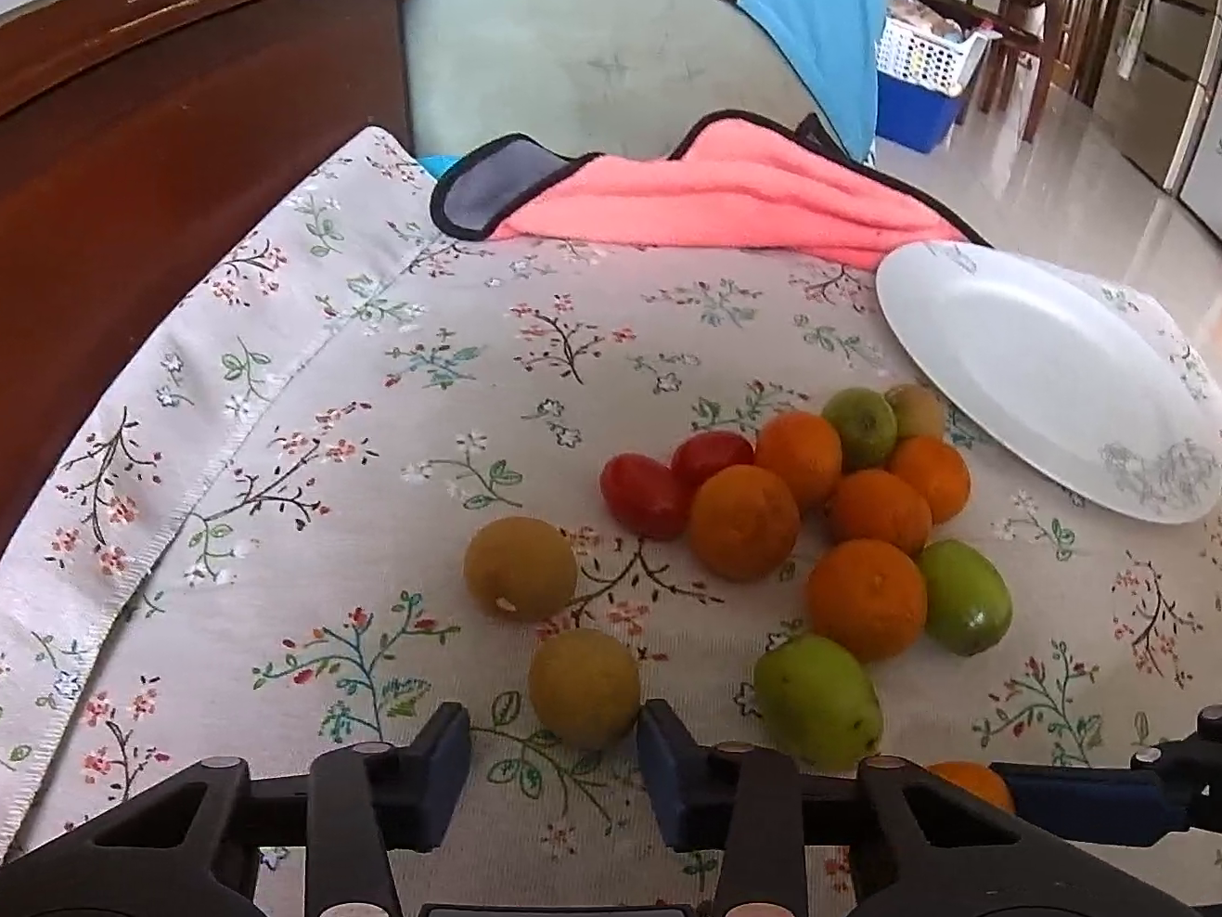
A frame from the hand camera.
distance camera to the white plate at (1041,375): 26 cm
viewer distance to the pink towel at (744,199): 32 cm
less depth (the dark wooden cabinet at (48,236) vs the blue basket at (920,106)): the dark wooden cabinet
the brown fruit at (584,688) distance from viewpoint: 15 cm
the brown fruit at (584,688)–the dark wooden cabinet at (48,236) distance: 23 cm
